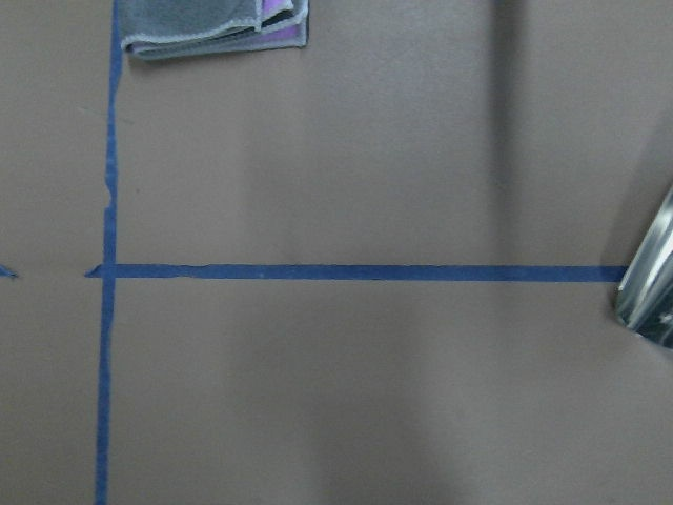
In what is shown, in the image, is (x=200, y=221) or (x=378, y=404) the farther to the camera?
(x=200, y=221)

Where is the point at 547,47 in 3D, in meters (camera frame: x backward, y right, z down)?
(-0.310, 0.134, -0.130)

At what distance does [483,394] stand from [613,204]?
14.4 cm

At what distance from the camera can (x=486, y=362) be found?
0.31 meters

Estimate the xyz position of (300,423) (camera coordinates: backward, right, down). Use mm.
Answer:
(-326, -25, 116)

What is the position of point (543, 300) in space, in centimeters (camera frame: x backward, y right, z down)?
(-30.6, 12.9, 3.1)

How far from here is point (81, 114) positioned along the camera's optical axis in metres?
0.36

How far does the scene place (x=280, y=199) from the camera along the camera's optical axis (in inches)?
13.09

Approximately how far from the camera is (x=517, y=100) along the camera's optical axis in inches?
12.27

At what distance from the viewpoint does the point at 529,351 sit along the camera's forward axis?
30.7 centimetres

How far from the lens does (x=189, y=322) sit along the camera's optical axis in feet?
1.11

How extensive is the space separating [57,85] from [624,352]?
431 millimetres

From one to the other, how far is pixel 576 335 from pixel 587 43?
0.603ft

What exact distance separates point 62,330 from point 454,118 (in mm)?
314

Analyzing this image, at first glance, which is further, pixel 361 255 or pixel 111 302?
pixel 111 302

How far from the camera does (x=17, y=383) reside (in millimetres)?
358

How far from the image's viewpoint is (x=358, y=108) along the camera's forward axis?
0.33 m

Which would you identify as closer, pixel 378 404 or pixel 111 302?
pixel 378 404

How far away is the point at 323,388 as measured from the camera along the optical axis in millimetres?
324

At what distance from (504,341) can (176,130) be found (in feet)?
0.87

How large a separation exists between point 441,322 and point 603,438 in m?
0.12
